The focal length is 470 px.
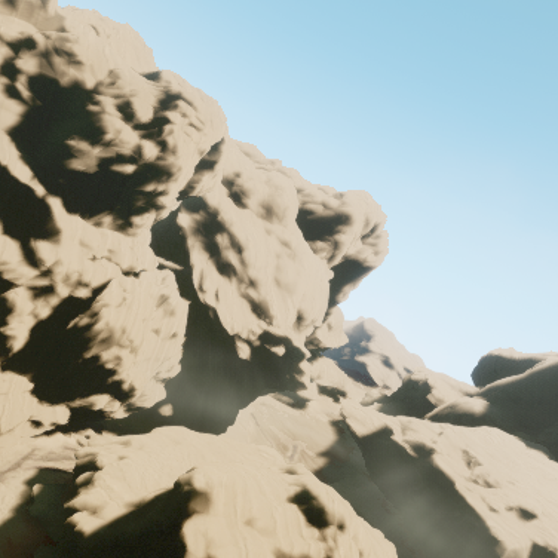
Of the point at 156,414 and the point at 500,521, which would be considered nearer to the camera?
the point at 500,521

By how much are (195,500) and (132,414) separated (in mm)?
37052

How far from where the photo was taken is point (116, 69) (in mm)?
52548

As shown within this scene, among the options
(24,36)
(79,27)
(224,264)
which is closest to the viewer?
(24,36)

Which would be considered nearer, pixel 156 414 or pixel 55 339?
pixel 55 339

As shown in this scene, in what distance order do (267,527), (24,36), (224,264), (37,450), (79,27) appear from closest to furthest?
(267,527) → (37,450) → (24,36) → (79,27) → (224,264)

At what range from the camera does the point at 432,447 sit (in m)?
59.6

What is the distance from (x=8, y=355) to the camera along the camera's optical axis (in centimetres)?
4098

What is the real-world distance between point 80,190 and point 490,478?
5597 centimetres

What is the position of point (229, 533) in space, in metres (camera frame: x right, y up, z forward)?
(-2.69, -13.87, 25.01)

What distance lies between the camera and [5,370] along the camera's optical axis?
134 feet

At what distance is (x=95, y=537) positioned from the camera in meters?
26.9

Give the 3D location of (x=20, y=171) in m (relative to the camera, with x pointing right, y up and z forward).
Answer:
(-22.80, 9.30, 42.84)

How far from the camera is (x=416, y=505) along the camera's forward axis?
5700cm

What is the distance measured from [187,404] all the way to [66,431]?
16.2 m

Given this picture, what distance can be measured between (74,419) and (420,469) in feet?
135

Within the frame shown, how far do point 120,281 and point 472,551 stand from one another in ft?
149

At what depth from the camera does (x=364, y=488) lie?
75.8 metres

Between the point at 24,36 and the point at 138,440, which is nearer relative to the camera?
the point at 138,440

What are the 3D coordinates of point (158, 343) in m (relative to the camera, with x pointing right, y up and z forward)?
(-13.93, -7.63, 54.62)

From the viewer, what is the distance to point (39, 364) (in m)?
43.5

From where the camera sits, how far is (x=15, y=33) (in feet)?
158

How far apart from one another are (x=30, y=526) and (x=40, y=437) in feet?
45.3
